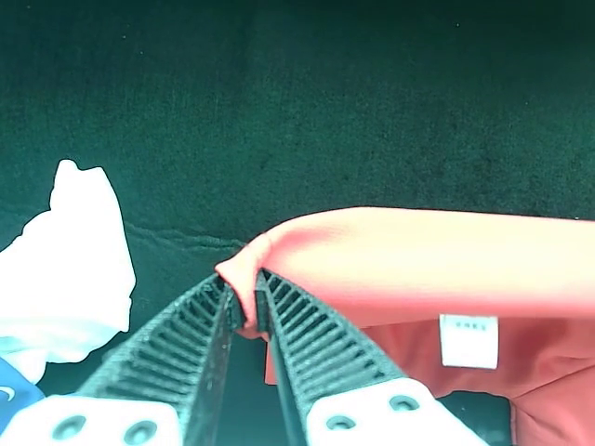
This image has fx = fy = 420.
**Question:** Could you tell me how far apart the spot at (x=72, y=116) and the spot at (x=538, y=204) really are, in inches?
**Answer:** 14

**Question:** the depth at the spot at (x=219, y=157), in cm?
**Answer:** 33

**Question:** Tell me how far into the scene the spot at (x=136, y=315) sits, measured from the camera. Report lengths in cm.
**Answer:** 31

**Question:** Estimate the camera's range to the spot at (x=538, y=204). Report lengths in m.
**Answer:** 0.31

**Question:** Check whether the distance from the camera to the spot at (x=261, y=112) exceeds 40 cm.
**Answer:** No

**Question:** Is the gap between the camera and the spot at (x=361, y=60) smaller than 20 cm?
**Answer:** No

